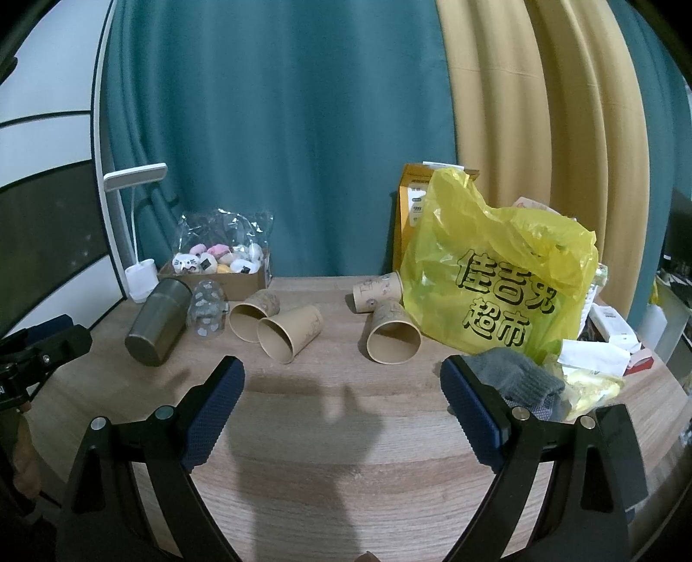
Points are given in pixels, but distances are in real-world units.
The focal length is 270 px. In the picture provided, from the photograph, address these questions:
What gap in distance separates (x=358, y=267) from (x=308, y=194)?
0.206m

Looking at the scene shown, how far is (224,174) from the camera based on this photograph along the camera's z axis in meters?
0.509

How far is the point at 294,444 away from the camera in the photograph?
0.829 feet

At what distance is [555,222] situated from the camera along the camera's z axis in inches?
9.89

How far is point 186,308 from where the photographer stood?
0.426m

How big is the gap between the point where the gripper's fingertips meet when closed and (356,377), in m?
0.237

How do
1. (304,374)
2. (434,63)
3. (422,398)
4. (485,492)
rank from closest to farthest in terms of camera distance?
1. (485,492)
2. (422,398)
3. (304,374)
4. (434,63)

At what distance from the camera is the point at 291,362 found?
0.377 meters

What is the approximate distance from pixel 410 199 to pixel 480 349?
0.971 feet

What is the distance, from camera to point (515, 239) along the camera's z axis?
283 millimetres

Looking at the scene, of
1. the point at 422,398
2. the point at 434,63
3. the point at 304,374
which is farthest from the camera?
the point at 434,63

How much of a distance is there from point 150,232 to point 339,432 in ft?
2.089

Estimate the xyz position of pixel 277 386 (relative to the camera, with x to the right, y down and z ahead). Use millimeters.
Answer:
(-92, 137, 333)

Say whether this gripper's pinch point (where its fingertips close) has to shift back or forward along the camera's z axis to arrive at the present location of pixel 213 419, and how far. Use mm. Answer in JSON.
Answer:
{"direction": "back", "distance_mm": 53}

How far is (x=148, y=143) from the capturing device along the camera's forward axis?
0.434m

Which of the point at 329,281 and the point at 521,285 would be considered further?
the point at 329,281

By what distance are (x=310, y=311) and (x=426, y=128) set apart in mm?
438

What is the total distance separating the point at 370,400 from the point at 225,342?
26.0cm

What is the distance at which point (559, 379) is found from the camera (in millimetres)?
217

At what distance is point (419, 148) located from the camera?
1.615 feet

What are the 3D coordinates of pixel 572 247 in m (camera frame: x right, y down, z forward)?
(0.255, -0.041, 0.215)

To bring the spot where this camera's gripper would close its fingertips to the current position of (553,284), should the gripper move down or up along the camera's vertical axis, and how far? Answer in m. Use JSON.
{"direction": "up", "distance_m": 0.037}

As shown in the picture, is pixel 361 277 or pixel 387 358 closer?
pixel 387 358

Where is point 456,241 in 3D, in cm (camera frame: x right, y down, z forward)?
(16.7, -6.5, 37.3)

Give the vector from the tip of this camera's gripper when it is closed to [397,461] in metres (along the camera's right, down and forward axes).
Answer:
(0.053, 0.148, 0.101)

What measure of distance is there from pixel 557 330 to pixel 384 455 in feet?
0.888

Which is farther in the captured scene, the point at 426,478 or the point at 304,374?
the point at 304,374
